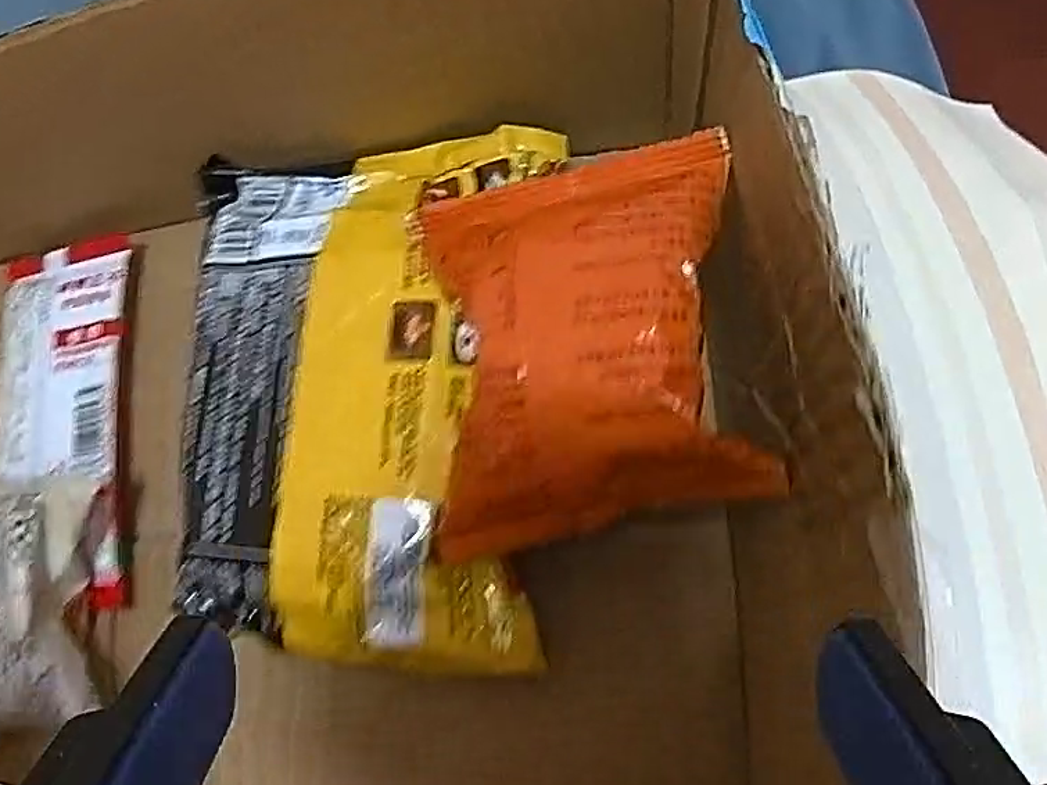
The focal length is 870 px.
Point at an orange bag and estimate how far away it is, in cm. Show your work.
Location: (570, 272)
Edges: (552, 175), (613, 521)
Apparent size = sqrt((613 - 552)^2 + (521 - 175)^2) = 351 px
Real size ≈ 8.3 cm
Depth = focal length * real size / apparent size = 870 * 8.3 / 351 = 20.6 cm
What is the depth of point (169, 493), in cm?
25.9
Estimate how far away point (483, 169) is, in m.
0.24
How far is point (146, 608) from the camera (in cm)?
24.8
